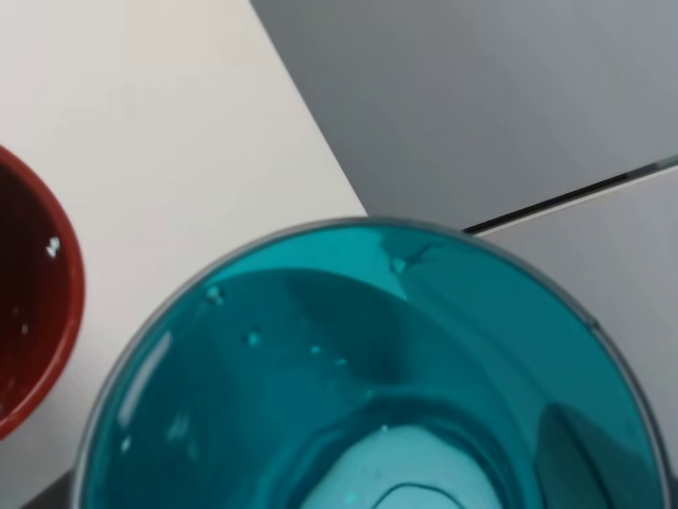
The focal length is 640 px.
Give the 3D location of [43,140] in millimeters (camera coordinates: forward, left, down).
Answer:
(261, 119, -47)

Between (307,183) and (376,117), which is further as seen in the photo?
(376,117)

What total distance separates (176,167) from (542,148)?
0.788 ft

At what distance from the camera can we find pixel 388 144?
488 millimetres

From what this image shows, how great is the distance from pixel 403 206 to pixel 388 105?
0.080m

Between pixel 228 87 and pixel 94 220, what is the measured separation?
0.100 meters

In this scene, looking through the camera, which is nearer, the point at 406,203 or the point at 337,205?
the point at 337,205

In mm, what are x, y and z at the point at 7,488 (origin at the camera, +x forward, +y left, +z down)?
(224, 115, 80)

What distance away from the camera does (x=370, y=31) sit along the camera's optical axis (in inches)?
17.76

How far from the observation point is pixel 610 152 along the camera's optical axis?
0.391 m

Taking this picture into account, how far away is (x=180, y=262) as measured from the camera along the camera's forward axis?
0.924 feet

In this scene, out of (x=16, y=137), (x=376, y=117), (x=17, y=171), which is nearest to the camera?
(x=17, y=171)

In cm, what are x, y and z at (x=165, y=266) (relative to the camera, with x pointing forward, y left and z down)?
(27.7, 7.5, 0.4)

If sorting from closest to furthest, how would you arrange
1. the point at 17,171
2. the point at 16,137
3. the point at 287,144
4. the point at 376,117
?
the point at 17,171 < the point at 16,137 < the point at 287,144 < the point at 376,117

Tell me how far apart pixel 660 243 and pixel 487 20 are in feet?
0.560

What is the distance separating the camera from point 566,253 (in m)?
0.432

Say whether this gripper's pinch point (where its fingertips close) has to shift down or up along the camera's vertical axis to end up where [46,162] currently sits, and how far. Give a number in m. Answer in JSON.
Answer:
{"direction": "up", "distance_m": 0.067}

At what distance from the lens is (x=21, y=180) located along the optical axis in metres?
0.171

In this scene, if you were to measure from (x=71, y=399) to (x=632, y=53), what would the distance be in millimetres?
329

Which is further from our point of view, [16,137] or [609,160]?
[609,160]

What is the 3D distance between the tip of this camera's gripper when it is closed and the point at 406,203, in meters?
0.393

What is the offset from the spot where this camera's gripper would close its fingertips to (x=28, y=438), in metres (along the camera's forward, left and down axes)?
(0.110, 0.113, 0.034)

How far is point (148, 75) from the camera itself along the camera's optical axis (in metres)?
0.293

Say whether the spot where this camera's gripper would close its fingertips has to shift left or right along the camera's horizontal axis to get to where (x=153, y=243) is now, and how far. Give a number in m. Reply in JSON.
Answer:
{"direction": "left", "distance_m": 0.083}

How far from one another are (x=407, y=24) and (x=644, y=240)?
0.671 ft

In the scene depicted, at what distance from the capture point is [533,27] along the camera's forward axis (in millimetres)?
383

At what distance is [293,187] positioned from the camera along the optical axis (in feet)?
1.089
